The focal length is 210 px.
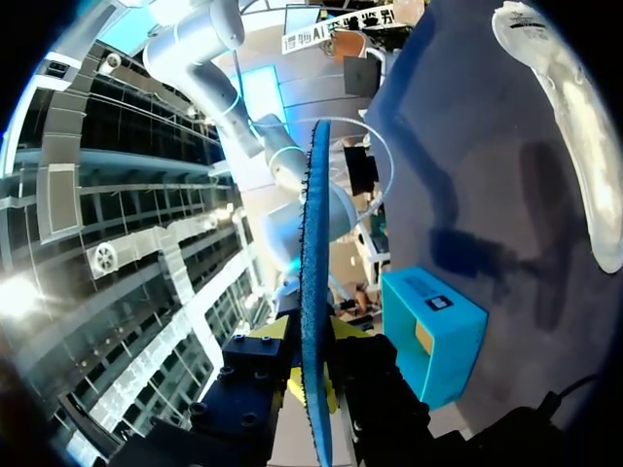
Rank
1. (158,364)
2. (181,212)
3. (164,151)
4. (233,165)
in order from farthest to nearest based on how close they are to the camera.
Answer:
(181,212) → (164,151) → (158,364) → (233,165)

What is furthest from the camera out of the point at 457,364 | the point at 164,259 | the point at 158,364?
the point at 164,259

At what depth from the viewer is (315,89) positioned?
1.64m

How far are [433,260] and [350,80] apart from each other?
130.8cm

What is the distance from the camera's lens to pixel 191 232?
14.650ft

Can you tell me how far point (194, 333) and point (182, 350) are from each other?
58.2cm

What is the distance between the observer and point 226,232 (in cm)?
618.8

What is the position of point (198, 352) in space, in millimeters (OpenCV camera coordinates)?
(-2778, 2846, 4002)

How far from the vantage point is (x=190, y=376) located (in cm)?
350.9

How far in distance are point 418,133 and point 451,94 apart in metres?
0.19

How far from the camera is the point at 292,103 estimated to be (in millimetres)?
1733

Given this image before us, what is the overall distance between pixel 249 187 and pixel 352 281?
170.5 cm

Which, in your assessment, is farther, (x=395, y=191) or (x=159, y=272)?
(x=159, y=272)

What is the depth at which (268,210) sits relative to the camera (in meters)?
2.33

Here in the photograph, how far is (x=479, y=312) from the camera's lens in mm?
289

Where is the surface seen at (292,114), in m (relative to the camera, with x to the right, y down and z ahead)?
(-0.174, -1.256, 1.810)

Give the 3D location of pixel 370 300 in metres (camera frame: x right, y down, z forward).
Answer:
(0.686, 0.699, 2.192)

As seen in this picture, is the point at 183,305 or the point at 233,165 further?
the point at 183,305

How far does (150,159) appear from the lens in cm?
321.5

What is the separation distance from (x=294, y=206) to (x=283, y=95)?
6.238 ft

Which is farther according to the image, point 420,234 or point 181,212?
point 181,212

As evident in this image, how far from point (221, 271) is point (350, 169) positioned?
484.0cm

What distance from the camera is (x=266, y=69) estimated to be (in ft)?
4.23
